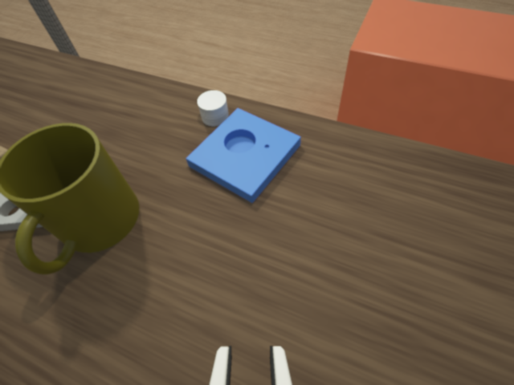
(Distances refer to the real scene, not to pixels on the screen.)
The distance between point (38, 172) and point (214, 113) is 182 mm.
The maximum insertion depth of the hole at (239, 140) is 11 mm.
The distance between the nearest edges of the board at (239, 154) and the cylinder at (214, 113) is 8 mm.
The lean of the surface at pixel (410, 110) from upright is 0 deg.
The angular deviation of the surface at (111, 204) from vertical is 0 deg.
